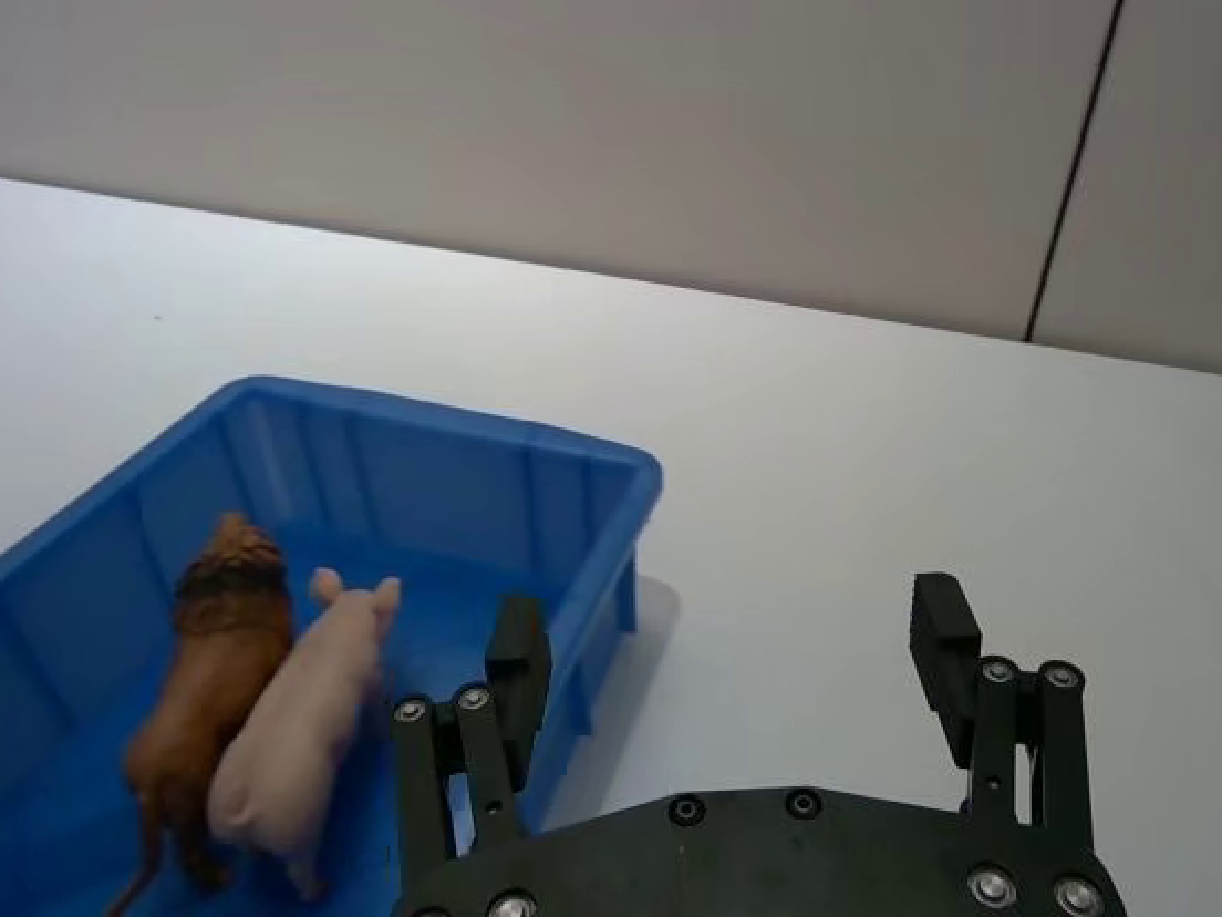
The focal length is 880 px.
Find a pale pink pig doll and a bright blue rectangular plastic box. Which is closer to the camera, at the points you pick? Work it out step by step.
Pale pink pig doll: at (268, 800), depth ≈ 22.4 cm
Bright blue rectangular plastic box: at (470, 506), depth ≈ 33.7 cm
Depths: 22.4 < 33.7
Closer to the camera: pale pink pig doll
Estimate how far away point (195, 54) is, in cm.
56.6
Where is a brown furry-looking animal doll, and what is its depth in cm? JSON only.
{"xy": [233, 623], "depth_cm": 26.0}
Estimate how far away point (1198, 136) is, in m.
0.440
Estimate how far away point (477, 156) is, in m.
0.557
